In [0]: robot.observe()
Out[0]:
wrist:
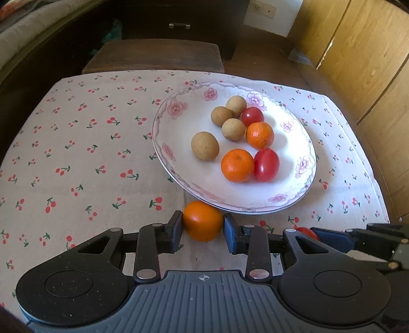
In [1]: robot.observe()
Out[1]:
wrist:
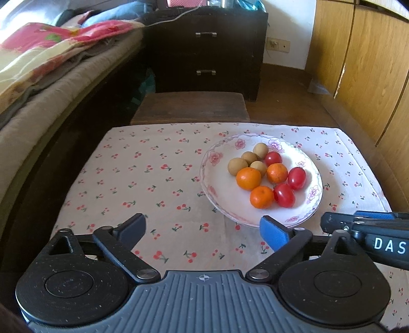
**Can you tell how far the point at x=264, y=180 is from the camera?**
0.284 m.

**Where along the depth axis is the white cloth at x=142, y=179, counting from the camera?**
0.297 m.

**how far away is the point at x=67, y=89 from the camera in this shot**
Close to 0.283 m.

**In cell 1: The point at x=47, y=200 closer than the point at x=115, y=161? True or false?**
true

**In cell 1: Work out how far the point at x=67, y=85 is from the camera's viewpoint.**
About 0.282 m.

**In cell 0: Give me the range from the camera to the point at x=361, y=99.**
Close to 0.549 m.

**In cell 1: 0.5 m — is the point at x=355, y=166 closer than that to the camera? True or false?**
true

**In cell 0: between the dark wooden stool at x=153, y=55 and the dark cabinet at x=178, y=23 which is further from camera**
The farther one is the dark cabinet.

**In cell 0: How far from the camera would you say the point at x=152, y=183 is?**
The camera is 0.184 m from the point at x=152, y=183.

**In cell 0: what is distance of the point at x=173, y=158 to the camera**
Its depth is about 0.181 m.

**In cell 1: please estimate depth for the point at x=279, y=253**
Approximately 0.073 m.

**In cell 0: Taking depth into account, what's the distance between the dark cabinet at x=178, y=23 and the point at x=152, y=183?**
That's roughly 0.798 m.

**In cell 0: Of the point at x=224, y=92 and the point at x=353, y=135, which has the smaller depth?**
It looks like the point at x=224, y=92 is nearer.

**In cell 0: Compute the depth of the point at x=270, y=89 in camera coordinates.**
That's 0.305 m.

